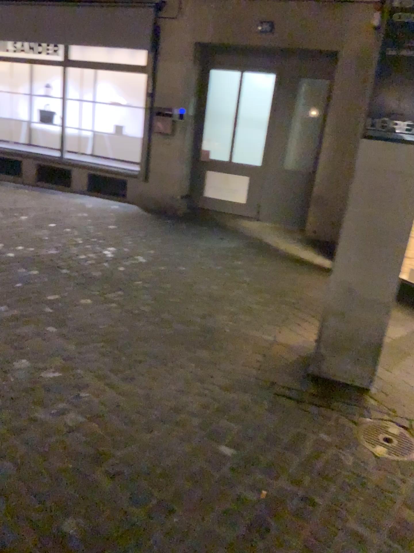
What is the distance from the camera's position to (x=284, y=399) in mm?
2459

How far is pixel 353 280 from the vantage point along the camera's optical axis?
8.32ft

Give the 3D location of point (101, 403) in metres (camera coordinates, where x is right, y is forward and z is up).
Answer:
(-0.52, 2.30, -0.66)

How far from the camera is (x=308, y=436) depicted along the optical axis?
219 centimetres

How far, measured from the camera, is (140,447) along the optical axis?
6.62ft

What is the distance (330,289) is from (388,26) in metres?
1.35

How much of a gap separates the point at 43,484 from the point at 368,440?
1469mm

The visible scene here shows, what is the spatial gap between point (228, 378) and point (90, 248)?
9.15 ft

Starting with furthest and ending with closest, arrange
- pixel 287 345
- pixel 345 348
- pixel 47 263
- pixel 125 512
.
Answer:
pixel 47 263, pixel 287 345, pixel 345 348, pixel 125 512

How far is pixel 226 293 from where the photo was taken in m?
3.98

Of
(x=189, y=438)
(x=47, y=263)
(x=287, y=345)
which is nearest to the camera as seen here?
(x=189, y=438)

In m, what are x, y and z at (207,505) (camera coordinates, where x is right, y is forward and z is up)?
(0.00, 1.74, -0.88)

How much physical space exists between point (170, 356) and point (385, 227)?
1.44 meters

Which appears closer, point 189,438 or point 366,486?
point 366,486

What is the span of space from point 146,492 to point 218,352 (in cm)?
123

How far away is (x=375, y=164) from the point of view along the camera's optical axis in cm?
236

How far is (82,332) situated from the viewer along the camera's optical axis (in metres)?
3.05

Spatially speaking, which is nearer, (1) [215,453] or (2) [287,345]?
(1) [215,453]

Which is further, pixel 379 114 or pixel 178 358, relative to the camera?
pixel 178 358

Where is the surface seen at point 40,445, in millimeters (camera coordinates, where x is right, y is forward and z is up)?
(-712, 1990, -751)

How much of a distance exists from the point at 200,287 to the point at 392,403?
1.99 meters

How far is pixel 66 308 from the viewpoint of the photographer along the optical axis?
340 cm

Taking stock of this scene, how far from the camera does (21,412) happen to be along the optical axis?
2.19 m
